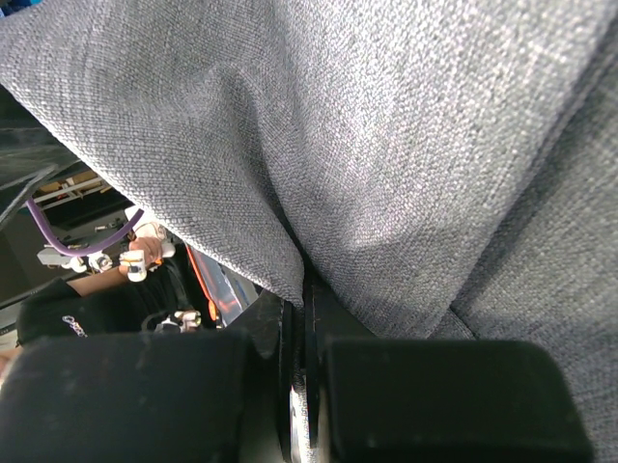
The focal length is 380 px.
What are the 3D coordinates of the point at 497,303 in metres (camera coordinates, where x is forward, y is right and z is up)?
(0.080, 0.040, -0.015)

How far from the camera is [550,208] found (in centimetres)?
6.2

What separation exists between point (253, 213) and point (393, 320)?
0.167 ft

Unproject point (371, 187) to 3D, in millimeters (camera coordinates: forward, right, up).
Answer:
(92, 15, 11)

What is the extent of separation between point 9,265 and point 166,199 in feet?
8.61

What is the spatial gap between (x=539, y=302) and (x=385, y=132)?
0.05 metres

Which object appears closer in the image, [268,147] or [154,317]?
[268,147]

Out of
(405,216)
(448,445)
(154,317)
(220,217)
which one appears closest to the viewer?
(448,445)

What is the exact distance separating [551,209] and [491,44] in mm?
28

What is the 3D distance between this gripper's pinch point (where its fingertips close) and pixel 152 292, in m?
1.04

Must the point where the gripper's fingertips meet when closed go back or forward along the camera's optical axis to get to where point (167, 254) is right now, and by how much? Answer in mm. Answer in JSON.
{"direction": "forward", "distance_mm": 872}

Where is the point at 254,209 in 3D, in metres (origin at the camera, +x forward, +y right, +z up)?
(0.115, -0.017, 0.006)

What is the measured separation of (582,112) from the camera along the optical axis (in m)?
0.05

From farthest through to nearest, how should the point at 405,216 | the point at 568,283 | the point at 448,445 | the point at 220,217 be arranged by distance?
the point at 220,217
the point at 405,216
the point at 568,283
the point at 448,445

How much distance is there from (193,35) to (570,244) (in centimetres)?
11.1

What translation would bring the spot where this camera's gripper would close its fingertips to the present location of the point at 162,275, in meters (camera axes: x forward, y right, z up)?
(0.943, -0.425, -0.110)

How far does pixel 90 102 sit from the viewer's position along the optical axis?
0.320ft

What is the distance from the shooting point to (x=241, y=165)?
0.12 metres

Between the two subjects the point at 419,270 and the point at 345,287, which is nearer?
the point at 419,270

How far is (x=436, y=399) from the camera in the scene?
30 millimetres

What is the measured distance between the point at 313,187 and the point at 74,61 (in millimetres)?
70

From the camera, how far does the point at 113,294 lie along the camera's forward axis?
0.96 meters

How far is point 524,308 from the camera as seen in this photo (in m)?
0.07

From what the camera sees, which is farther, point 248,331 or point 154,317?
point 154,317

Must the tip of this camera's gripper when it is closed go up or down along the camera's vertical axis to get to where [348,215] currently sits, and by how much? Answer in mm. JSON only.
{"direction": "up", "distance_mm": 22}

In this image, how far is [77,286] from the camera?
35.91 inches

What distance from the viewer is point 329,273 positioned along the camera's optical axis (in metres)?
0.12
